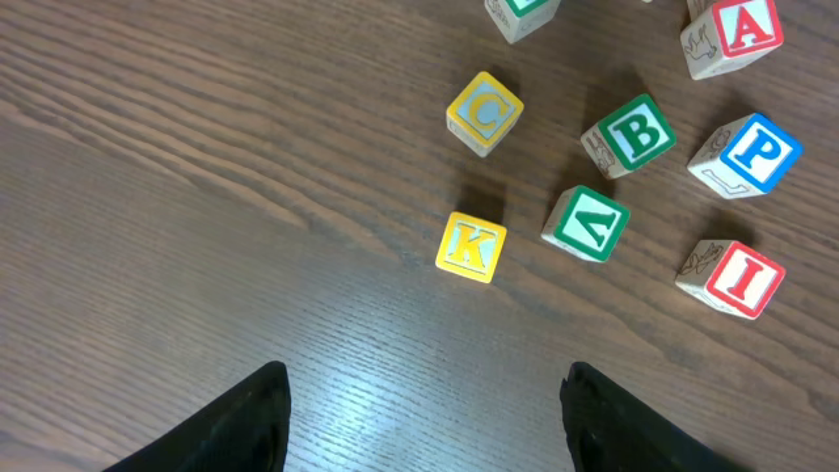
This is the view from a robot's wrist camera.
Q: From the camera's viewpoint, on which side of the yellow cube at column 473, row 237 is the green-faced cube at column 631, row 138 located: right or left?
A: right
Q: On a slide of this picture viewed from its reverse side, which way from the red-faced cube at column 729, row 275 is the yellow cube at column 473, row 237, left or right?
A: right
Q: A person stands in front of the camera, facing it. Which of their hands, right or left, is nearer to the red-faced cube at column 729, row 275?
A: left
